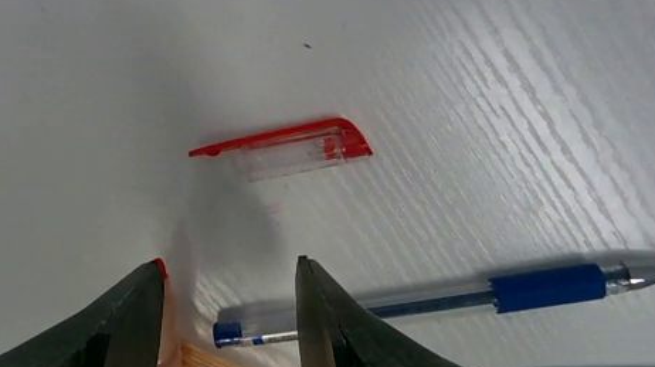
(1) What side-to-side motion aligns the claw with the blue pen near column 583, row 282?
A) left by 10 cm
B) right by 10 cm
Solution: B
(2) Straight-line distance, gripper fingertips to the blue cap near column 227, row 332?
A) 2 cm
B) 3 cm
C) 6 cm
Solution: B
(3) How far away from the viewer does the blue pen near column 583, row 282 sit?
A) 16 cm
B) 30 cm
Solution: A
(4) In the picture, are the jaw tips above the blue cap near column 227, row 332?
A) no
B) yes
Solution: B
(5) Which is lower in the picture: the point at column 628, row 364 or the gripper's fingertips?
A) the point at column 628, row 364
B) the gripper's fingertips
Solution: A
